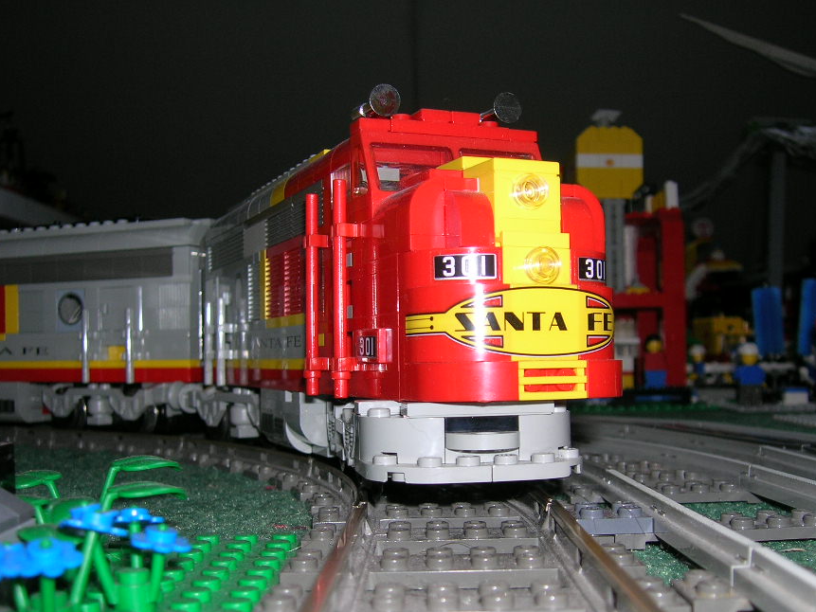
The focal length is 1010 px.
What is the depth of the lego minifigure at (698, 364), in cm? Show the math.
Opposite edges: (696, 343), (696, 385)
Physical size ≈ 3.7 cm
Size in the image = 385 - 343 = 42 px
Distance from the camera = focal length · physical size / size in the image = 1010 · 3.7 / 42 = 89.0 cm
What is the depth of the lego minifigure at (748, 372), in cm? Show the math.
Opposite edges: (750, 340), (750, 405)
Physical size ≈ 4.4 cm
Size in the image = 405 - 340 = 65 px
Distance from the camera = focal length · physical size / size in the image = 1010 · 4.4 / 65 = 68.4 cm
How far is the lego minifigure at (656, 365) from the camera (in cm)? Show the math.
Opposite edges: (654, 335), (654, 389)
Physical size ≈ 4.2 cm
Size in the image = 389 - 335 = 54 px
Distance from the camera = focal length · physical size / size in the image = 1010 · 4.2 / 54 = 78.6 cm
